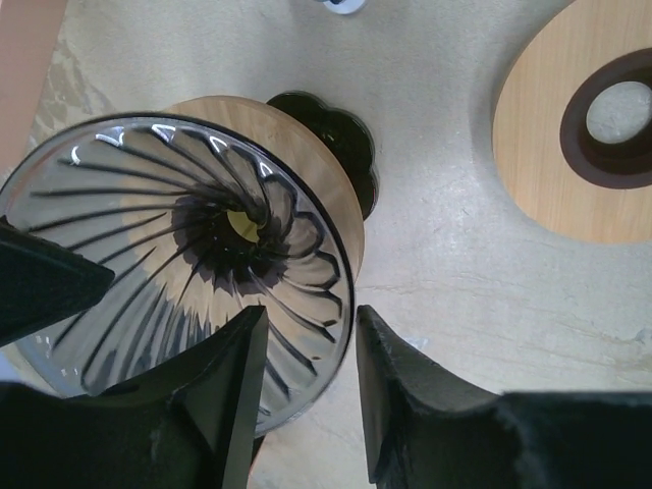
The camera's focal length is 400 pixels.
Quick one: depth of pixel (420, 47)? A rough figure will do. Tell me briefly. Answer: It's about 21 centimetres away.
How far away from the viewer does pixel (43, 165) sit? A rough figure will do. Tell me briefly. Answer: Approximately 12 centimetres.
What's the 3D distance pixel (253, 434) to pixel (636, 64)? A rough figure will do. Tell me briefly. Answer: They're about 21 centimetres apart.
Pixel (45, 157) — depth? A rough figure will do. Tell me briefly. Answer: 11 centimetres from the camera.
Say the depth of pixel (307, 417). A rough figure will do. Tell me briefly. Answer: 38 centimetres.
Please tell me the depth of pixel (253, 434) as seen from the camera. A rough figure will do. Tell me briefly. Answer: I'd say 12 centimetres.
